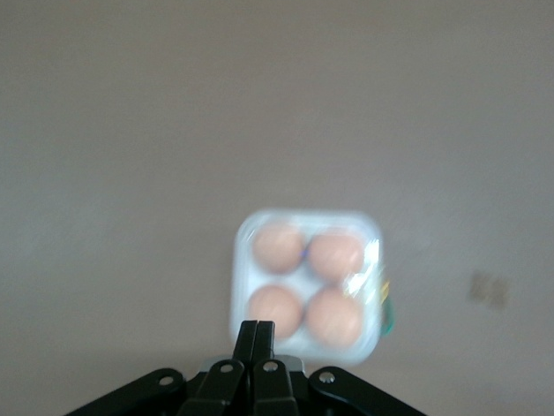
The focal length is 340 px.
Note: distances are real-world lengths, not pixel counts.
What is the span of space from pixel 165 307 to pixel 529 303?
28.7cm

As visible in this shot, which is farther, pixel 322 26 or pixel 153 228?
pixel 322 26

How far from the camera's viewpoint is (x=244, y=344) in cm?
13.7

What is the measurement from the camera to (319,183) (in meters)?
0.295

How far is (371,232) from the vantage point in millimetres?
280

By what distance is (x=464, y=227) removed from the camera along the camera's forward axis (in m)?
0.273

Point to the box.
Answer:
(309,219)

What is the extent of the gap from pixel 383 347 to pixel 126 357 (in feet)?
0.679

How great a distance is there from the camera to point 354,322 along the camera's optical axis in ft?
0.720

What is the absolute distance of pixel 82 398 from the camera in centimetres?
27.6

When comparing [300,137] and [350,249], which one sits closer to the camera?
[350,249]

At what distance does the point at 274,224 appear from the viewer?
9.36 inches

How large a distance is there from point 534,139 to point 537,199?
5.2 centimetres

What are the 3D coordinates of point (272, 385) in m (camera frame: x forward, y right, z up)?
(0.105, -0.001, -0.055)

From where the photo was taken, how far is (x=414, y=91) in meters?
0.304

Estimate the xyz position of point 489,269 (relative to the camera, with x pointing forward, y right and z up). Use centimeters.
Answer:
(26.3, 16.6, -4.8)

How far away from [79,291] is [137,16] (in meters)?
0.281

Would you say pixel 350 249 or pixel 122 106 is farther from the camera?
pixel 122 106
